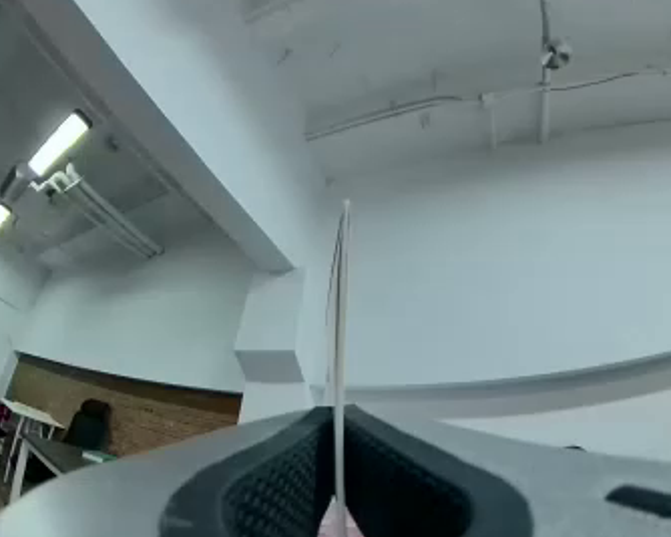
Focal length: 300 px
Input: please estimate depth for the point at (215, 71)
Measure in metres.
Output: approx. 1.298m
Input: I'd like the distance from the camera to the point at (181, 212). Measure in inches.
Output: approx. 115.2in
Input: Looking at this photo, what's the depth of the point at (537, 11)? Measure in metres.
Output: approx. 1.356m
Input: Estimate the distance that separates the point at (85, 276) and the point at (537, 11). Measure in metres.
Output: approx. 5.680m
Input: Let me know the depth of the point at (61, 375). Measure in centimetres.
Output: approx. 287.0cm
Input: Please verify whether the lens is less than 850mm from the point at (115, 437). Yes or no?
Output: no
